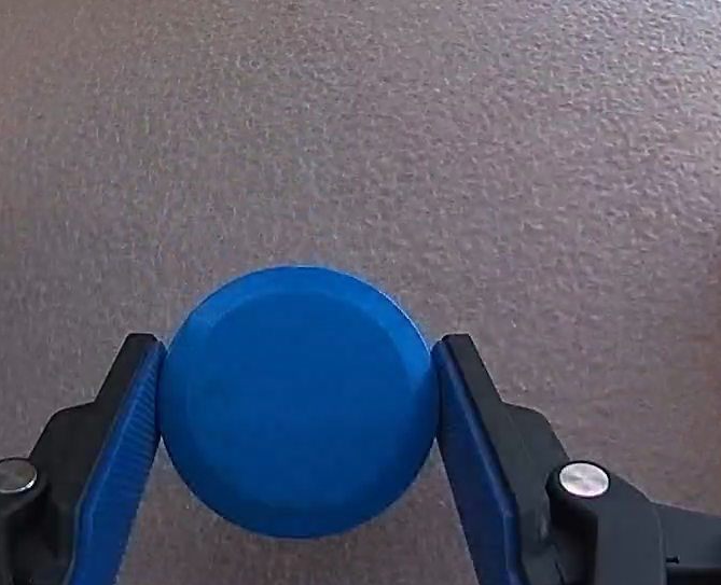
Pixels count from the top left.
Input: Range to pixel (625,122)? No need to be exact. Don't use digits.
Output: Seven inches
Input: If I'm looking through this camera, how far away is pixel (88,392)? No need to be exact. Don't use digits.
Output: Six inches
Input: distance from camera to pixel (142,406)? No need to be exact. Don't use digits.
Output: Four inches
Input: How far away does pixel (577,114) sit from the point where this was shot? No need to be exact. Don't use digits.
Output: Seven inches
Input: What distance separates pixel (229,65) from the camera? No need to be exact. Don't use digits.
Output: Eight inches
